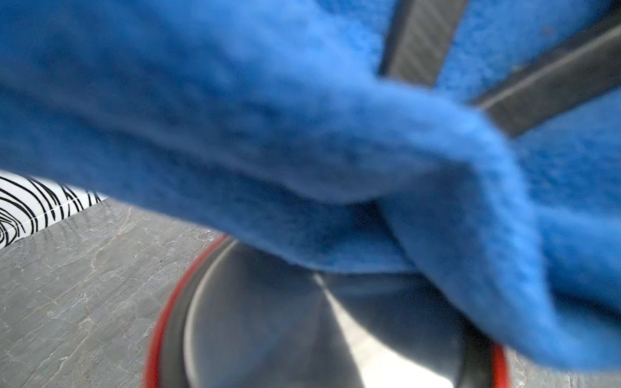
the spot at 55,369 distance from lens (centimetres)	27.9
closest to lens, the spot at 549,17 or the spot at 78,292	spot at 549,17
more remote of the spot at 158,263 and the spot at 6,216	spot at 6,216
